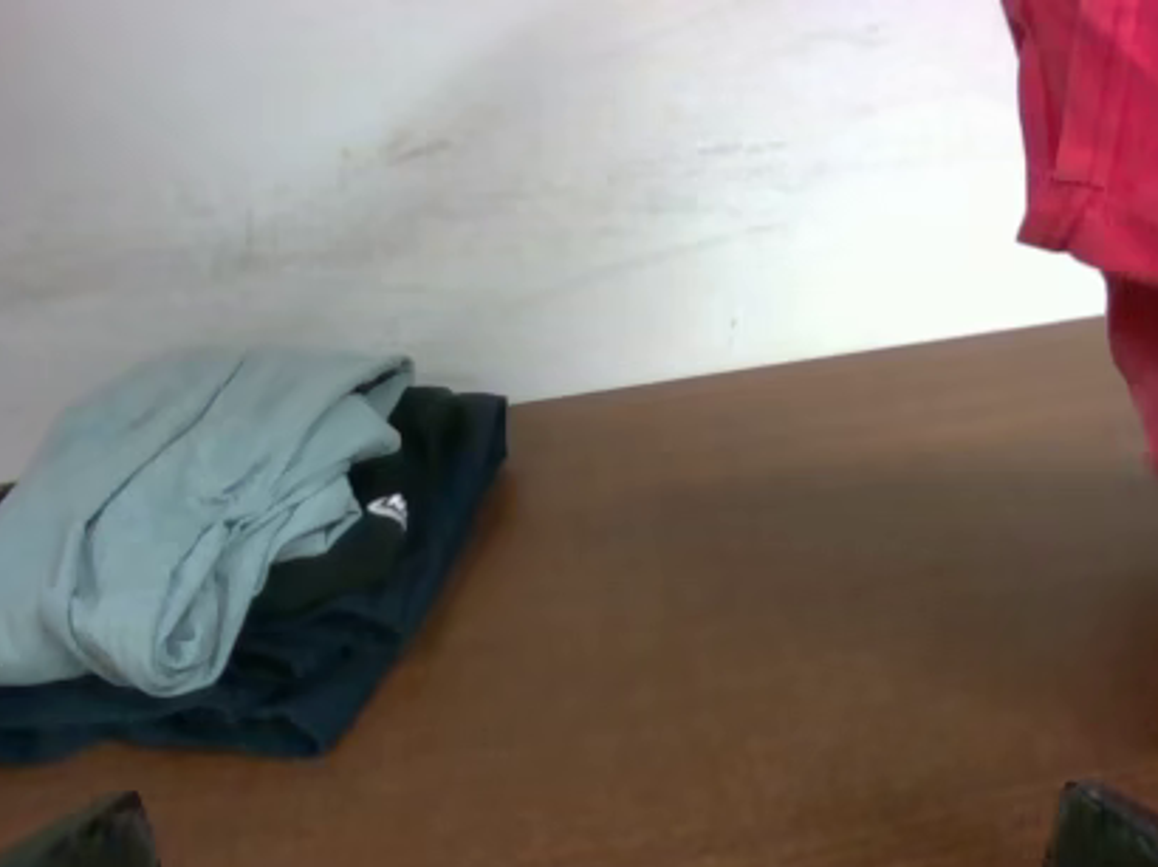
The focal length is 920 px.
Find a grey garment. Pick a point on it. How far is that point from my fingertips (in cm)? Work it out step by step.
Where the fingertips would meet: at (598, 834), depth ≈ 9.5 cm
Grey garment: at (184, 489), depth ≈ 39.0 cm
Forward = object depth - fingertip depth = 39.0 - 9.5 = 29.5 cm
Right of the fingertips ≈ -17.9 cm
Down from the fingertips ≈ -4.2 cm
Distance = sqrt(forward^2 + right^2 + down^2) = sqrt(29.5^2 + (-17.9)^2 + (-4.2)^2) = 34.8 cm
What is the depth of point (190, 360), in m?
0.493
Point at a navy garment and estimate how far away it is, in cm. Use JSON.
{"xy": [314, 659], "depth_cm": 36.6}
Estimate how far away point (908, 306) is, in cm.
62.1
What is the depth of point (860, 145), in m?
0.570
